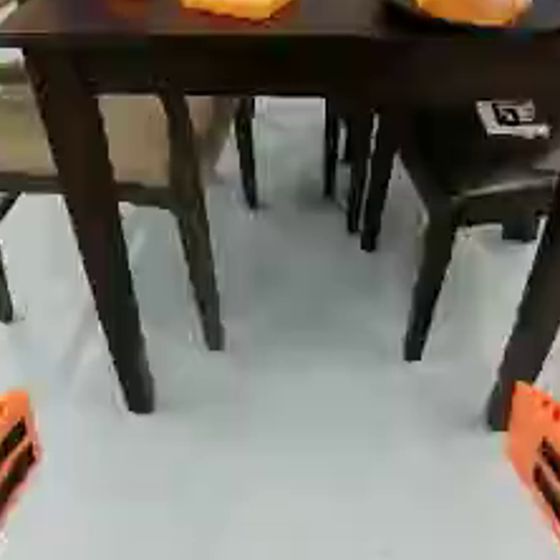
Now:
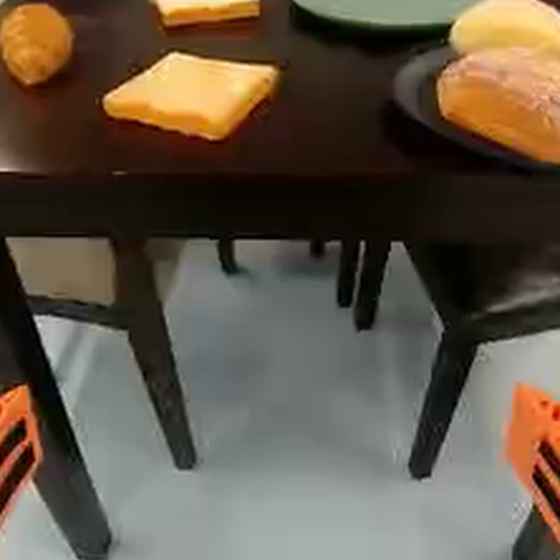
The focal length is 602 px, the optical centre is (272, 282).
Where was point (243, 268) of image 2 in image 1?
[265, 204]
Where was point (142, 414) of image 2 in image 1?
[178, 309]
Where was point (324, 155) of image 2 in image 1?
[333, 28]
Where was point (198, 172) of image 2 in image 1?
[247, 36]
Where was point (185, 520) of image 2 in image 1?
[215, 384]
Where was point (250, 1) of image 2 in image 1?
out of view
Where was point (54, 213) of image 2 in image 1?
[145, 69]
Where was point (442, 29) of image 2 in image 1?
out of view
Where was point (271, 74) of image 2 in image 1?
out of view
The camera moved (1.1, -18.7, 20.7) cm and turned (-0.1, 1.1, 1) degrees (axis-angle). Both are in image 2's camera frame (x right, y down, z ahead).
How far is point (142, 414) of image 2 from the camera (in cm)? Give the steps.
Same point in image 1: (178, 309)
Lens distortion: small
Corrected for the turn = (178, 309) rotated by (0.1, -1.1, -1) degrees = (167, 310)
Disparity in y = 310 - 414 = -104 px
Pixels from centre = 310 - 282 = 28 px
Depth = (focal length * move down - pixels from centre * move ahead) / disparity = (602 * (-18.7) - 28 * 20.7) / (-104) = (-11257.4 - 579.6) / (-104) = -11837 / (-104) = 113.8 cm
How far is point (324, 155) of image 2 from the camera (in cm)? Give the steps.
Same point in image 1: (333, 28)
Lens distortion: small
Corrected for the turn = (333, 28) rotated by (0.1, -1.1, -1) degrees = (317, 26)
Disparity in y = 26 - 155 = -129 px
Pixels from centre = 26 - 282 = -256 px
Depth = (focal length * move down - pixels from centre * move ahead) / disparity = (602 * (-18.7) - (-256) * 20.7) / (-129) = (-11257.4 - (-5299.2)) / (-129) = -5958.2 / (-129) = 46.2 cm
